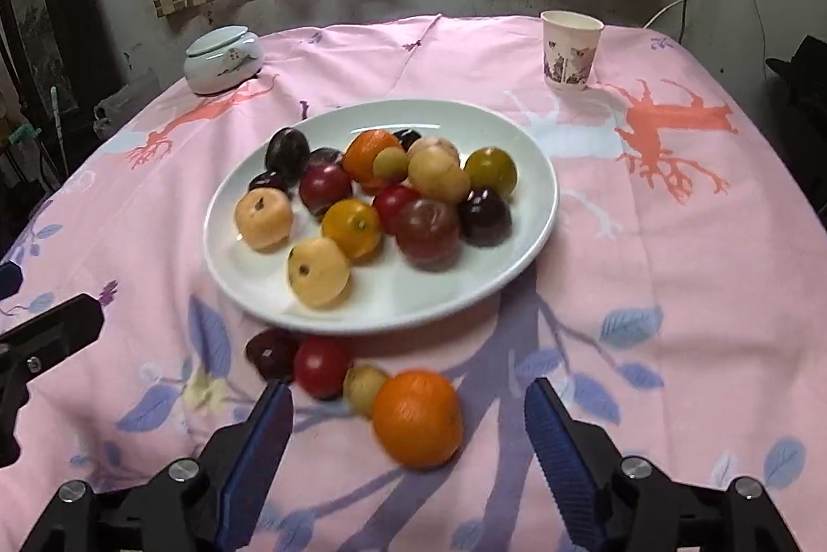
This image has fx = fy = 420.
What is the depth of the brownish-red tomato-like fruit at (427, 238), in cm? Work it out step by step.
Physical size ≈ 4.0 cm
Edges: (427, 199), (427, 267)
Size in pixels = 267 - 199 = 68 px
Depth = focal length · physical size / size in pixels = 420 · 4.0 / 68 = 24.7 cm
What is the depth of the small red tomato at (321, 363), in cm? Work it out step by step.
Physical size ≈ 3.2 cm
Edges: (311, 396), (330, 338)
Size in pixels = √((330 - 311)² + (396 - 338)²) = 61 px
Depth = focal length · physical size / size in pixels = 420 · 3.2 / 61 = 22.0 cm
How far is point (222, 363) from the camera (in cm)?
24.0
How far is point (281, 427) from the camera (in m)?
0.106
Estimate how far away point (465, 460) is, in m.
0.187
